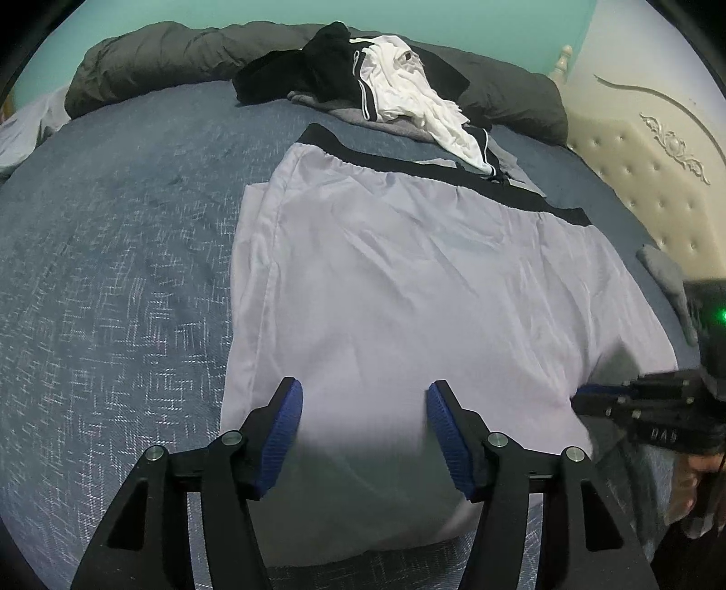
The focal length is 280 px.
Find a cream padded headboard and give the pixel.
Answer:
(645, 150)

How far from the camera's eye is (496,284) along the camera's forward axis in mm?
186

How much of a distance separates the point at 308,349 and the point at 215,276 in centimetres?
9.0

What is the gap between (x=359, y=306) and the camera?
14.7 centimetres

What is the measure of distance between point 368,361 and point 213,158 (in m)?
0.29

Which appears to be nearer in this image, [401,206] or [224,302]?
[224,302]

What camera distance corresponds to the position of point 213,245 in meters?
0.18

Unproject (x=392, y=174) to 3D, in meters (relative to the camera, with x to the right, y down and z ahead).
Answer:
(0.026, -0.122, 0.235)

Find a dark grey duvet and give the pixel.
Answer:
(182, 55)

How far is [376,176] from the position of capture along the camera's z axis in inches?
8.89

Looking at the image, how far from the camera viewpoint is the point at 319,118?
1.234 ft

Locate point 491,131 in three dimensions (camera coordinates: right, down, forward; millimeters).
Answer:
(391, -545, 668)

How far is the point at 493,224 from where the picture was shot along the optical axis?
237 millimetres

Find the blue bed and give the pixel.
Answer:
(114,272)

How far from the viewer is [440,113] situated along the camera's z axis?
42.5cm

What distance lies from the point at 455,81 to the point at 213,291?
934 millimetres

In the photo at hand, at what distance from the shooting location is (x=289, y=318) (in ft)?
0.44

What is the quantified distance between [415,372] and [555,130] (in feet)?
3.92

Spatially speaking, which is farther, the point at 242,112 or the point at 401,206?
the point at 242,112

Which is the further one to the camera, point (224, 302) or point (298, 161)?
point (298, 161)
